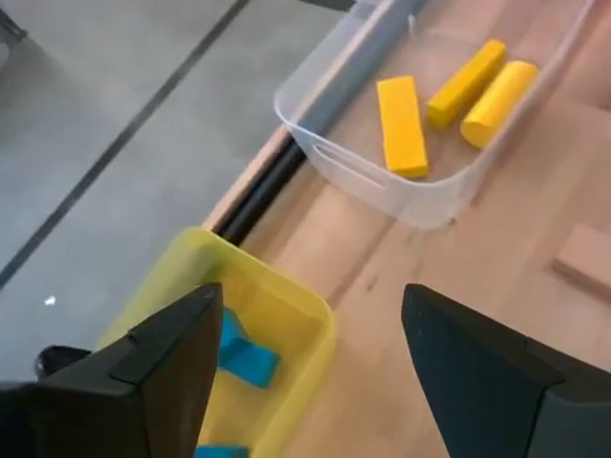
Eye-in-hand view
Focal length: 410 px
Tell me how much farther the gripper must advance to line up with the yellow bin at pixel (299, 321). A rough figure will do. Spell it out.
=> one hundred sixty-three millimetres
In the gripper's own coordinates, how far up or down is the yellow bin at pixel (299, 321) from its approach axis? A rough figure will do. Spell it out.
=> down one hundred seven millimetres
